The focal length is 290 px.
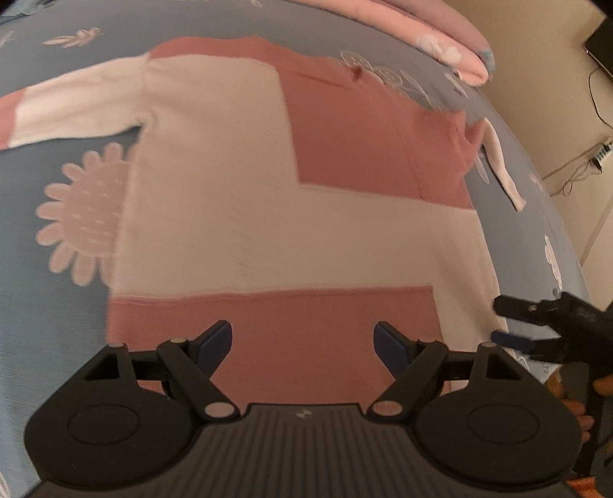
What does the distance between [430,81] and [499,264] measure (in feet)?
1.612

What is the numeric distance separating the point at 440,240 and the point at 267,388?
24.5 centimetres

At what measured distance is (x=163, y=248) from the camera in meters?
0.187

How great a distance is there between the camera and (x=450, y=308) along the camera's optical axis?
0.277m

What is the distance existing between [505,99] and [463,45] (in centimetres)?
89.3

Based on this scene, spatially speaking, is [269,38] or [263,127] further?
[269,38]

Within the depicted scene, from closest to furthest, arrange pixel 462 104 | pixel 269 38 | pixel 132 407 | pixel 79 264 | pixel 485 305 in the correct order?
pixel 132 407, pixel 79 264, pixel 485 305, pixel 269 38, pixel 462 104

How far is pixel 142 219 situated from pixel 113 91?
0.166 m

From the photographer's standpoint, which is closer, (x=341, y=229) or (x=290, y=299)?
(x=290, y=299)

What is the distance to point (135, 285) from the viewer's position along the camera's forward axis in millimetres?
171

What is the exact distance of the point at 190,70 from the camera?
25.8cm

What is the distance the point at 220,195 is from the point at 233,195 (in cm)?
1.1

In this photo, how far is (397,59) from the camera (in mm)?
523

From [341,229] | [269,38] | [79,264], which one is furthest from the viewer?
[269,38]

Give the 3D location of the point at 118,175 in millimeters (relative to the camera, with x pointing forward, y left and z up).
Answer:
(182, 143, 64)

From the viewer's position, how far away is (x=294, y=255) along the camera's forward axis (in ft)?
0.755

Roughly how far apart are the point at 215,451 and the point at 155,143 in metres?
0.235

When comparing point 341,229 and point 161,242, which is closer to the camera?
point 161,242

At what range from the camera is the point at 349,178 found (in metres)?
0.285

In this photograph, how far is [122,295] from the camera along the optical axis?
0.165 metres

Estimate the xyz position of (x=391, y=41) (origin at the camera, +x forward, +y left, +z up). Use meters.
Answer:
(0.601, -0.248, 0.604)

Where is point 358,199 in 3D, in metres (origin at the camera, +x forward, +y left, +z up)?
(0.280, -0.056, 0.059)

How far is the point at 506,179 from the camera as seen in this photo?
479 millimetres
